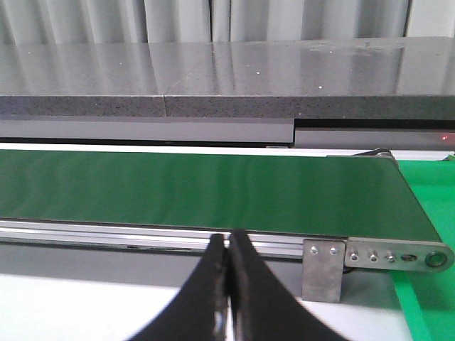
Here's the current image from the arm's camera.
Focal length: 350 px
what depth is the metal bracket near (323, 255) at 12 in.
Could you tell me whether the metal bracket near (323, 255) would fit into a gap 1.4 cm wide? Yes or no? No.
